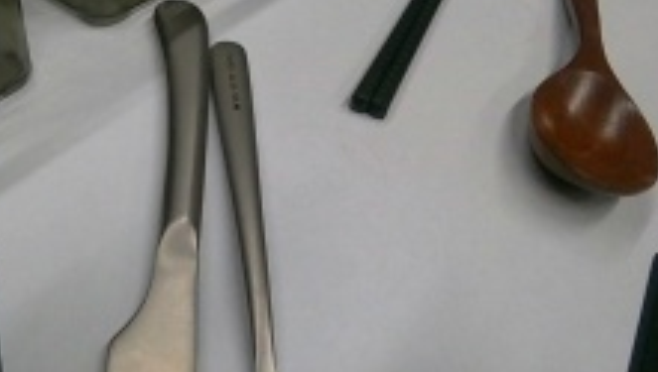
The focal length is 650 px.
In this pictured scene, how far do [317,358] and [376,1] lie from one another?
0.537ft

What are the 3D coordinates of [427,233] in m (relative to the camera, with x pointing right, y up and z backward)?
(0.028, -0.014, -0.195)

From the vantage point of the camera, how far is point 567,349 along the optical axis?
0.177 m

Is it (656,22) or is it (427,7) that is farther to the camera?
(656,22)

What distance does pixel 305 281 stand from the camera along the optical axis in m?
0.175

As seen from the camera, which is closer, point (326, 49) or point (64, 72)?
point (64, 72)

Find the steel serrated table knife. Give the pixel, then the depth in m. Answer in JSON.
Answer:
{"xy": [156, 367], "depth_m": 0.148}

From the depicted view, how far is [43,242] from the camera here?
6.51 inches

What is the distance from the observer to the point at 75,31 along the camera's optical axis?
0.739 ft

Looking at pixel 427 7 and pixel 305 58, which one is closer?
pixel 305 58

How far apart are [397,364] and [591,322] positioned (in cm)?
5.9

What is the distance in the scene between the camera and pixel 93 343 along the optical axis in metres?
0.149

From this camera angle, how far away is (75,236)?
0.169m

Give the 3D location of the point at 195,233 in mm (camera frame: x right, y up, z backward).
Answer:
(-37, -13, -174)

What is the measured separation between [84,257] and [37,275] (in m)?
0.013

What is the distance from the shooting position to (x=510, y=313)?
7.13 inches

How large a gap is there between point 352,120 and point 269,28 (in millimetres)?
54

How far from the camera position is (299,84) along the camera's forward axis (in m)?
0.228

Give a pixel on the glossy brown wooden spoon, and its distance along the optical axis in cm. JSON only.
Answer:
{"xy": [591, 120], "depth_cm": 21.7}
